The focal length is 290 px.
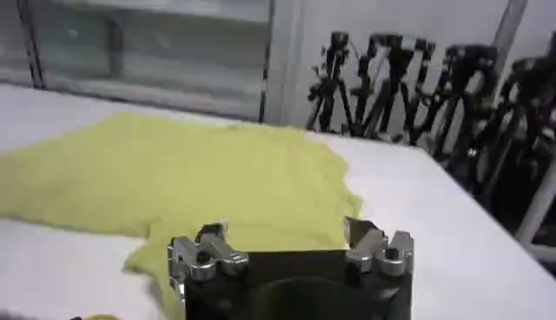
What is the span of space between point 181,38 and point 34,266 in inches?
51.00

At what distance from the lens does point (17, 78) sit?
1.355 metres

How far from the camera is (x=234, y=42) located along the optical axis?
1286mm

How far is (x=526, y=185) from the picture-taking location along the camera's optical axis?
125.3 cm

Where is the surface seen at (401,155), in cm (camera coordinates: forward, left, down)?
(49.2, -20.6, -1.8)

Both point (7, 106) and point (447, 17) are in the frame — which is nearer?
point (7, 106)

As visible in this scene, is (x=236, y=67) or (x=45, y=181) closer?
(x=45, y=181)

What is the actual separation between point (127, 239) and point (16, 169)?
8.17 inches

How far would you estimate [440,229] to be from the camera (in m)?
0.314

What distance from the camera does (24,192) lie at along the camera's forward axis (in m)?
0.301

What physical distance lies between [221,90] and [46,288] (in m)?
1.138

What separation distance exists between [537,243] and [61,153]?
1818mm

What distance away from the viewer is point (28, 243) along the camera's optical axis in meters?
0.241

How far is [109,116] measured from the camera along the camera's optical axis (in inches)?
20.88

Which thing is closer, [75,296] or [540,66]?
[75,296]

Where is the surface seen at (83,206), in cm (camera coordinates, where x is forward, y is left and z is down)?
(29.0, 20.1, 4.2)

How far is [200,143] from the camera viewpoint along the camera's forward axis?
45.7cm
